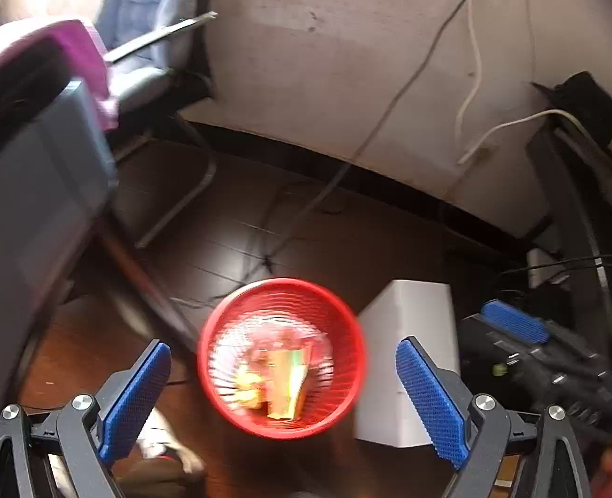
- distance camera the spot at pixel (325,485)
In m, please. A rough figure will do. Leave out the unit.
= 0.60
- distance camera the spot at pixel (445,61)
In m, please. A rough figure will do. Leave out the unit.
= 0.62
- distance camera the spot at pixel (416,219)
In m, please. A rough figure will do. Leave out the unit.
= 1.13
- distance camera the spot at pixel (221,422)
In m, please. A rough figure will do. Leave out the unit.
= 0.65
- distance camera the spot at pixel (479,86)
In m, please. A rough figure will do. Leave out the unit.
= 0.64
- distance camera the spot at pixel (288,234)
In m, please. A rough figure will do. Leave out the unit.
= 0.98
